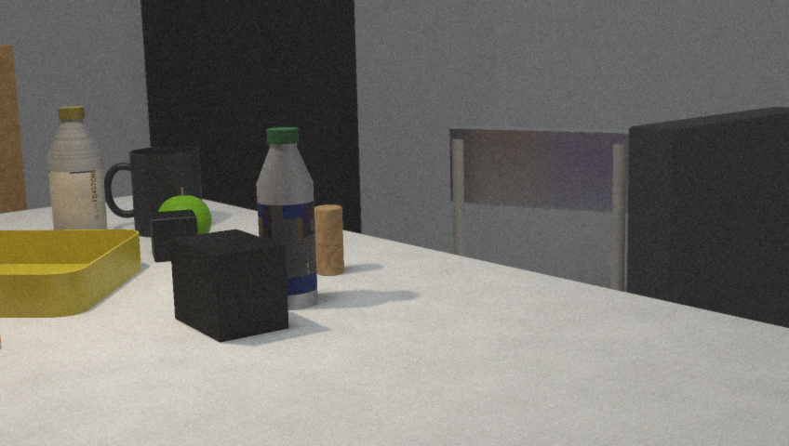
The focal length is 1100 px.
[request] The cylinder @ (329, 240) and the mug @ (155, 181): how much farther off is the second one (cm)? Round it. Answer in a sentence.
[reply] Along the depth axis, the mug @ (155, 181) lies beyond the cylinder @ (329, 240) by 22 centimetres.
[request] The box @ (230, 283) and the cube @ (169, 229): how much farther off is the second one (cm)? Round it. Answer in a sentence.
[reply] Along the depth axis, the cube @ (169, 229) lies beyond the box @ (230, 283) by 32 centimetres.
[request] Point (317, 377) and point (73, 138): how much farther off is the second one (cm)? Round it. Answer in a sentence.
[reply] Along the depth axis, point (73, 138) lies beyond point (317, 377) by 41 centimetres.
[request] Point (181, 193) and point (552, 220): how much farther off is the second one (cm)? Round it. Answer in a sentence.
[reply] Along the depth axis, point (552, 220) lies beyond point (181, 193) by 316 centimetres.
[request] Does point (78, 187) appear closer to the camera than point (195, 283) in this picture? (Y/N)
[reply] N.
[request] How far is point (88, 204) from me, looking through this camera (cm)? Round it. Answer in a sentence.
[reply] The range from the camera to point (88, 204) is 129 centimetres.
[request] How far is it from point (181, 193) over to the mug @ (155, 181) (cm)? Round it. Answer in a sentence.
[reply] Point (181, 193) and the mug @ (155, 181) sit about 7 centimetres from each other.
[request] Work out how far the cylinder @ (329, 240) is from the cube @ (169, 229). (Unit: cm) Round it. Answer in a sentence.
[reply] Measured in 3D, the distance from the cylinder @ (329, 240) to the cube @ (169, 229) is 21 centimetres.
